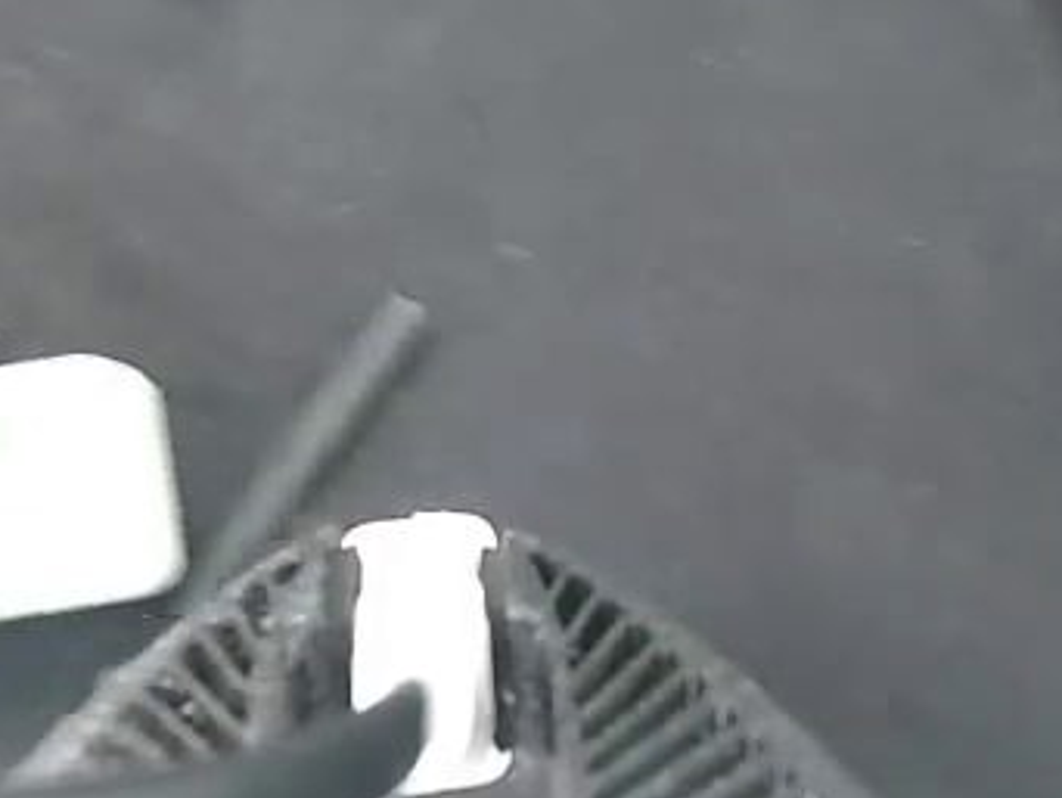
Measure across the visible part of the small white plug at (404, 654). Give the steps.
Real size: about 1.2 cm
Edges: (352, 658), (492, 650)
Size in the image = sqrt((492 - 352)^2 + (658 - 650)^2) = 140 px
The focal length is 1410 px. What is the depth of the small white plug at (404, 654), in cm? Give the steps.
Distance = focal length * real size / size in the image = 1410 * 1.2 / 140 = 12.1 cm
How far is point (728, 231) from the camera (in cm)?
21.5
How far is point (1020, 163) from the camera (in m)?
0.220
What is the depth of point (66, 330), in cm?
20.6
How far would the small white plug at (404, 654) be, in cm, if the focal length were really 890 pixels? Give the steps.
Distance = focal length * real size / size in the image = 890 * 1.2 / 140 = 7.6 cm
